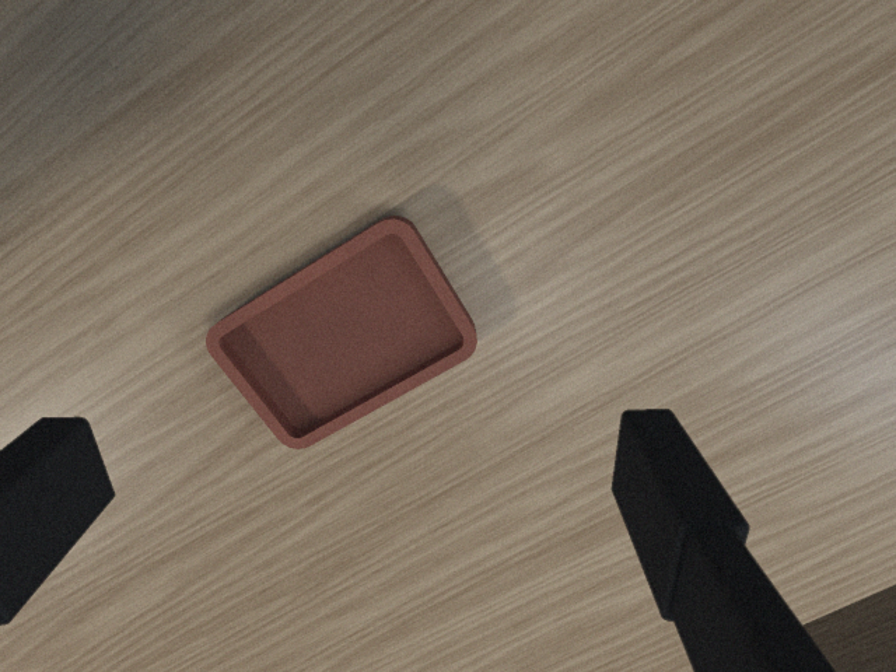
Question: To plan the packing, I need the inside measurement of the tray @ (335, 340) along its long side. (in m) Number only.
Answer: 0.101

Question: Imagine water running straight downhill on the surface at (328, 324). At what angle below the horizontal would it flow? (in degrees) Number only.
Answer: 0

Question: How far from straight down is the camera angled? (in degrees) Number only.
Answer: 19

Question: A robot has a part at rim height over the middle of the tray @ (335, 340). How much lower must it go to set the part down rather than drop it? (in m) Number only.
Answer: 0.009

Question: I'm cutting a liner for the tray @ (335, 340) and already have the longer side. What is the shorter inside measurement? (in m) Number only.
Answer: 0.063

